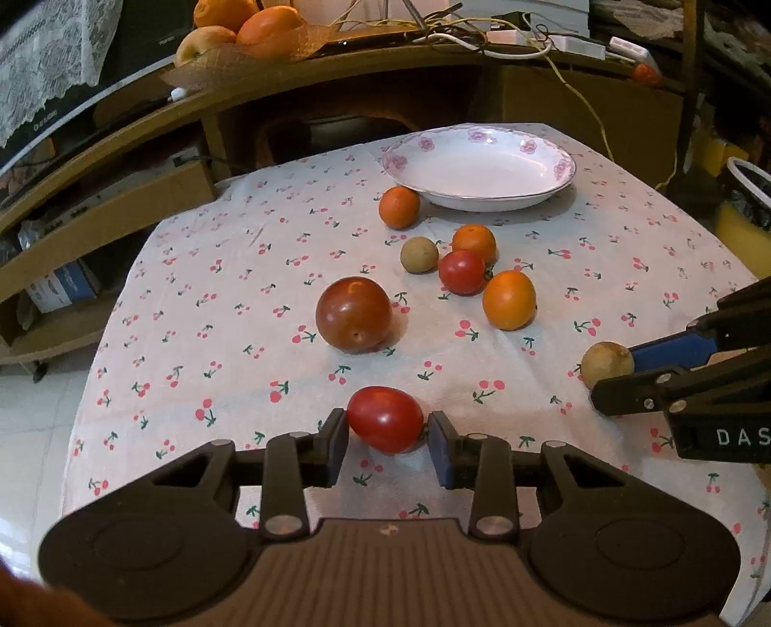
What distance is the white cherry-print tablecloth located at (x=232, y=309) from the camera at? Round it.
~25cm
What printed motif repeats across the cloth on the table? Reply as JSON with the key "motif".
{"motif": "cherries"}
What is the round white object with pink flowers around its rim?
It is a shallow dish.
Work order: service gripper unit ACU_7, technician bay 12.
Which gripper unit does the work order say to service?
The work order says to service gripper unit ACU_7.
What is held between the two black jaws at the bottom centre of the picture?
A red tomato
check: width of the small glossy red oval tomato located at (x=384, y=417) < 8.6cm?
yes
